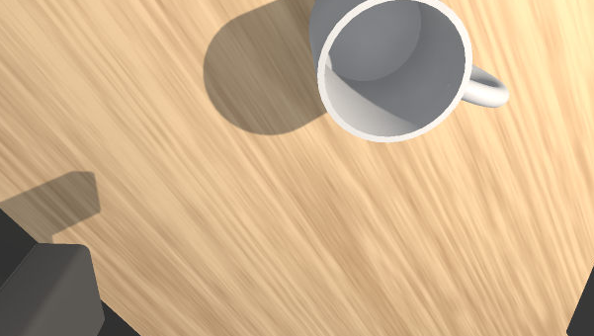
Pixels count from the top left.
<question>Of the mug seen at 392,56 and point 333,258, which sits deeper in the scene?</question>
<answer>Point 333,258 is further.</answer>
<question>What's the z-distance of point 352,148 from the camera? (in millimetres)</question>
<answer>It's roughly 311 millimetres from the lens.</answer>
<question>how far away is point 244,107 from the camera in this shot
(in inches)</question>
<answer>11.6 inches.</answer>
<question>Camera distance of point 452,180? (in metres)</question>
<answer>0.325 metres, roughly.</answer>
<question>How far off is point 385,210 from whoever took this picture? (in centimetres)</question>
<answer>That's 33.6 centimetres.</answer>
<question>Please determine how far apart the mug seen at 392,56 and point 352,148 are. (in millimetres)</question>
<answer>Roughly 65 millimetres in a straight line.</answer>
